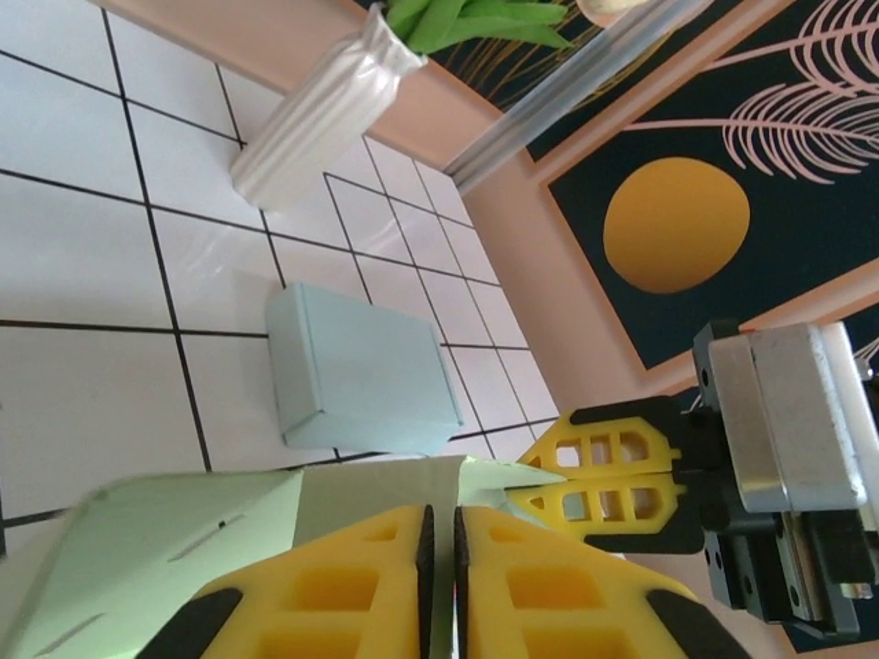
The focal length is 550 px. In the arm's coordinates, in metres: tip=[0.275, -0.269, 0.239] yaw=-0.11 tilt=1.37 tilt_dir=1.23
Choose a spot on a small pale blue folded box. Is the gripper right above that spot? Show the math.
Small pale blue folded box: pixel (360, 367)
Where the gripper would land: (436, 533)
Offset right in the image ≈ 0.109 m (measured parallel to the ground, though from here the point appears left of the landing spot)
Offset up in the image ≈ 0.223 m
Image right, in the arm's axes = (cos(yaw), sin(yaw)) = (cos(-0.11), sin(-0.11)) = (0.994, -0.110)
Image up, in the arm's axes = (-sin(yaw), cos(yaw)) = (0.110, 0.994)
Move = offset right × image right + offset up × image up = 0.109 × (0.994, -0.110) + 0.223 × (0.110, 0.994) = (0.133, 0.210) m
Target = tip + move = (0.275, -0.269) + (0.133, 0.210) = (0.408, -0.059) m
Length of the move = √(0.133² + 0.210²) = 0.249 m
Lined up (within 0.02 m)? 0.249 ≥ 0.02, so no
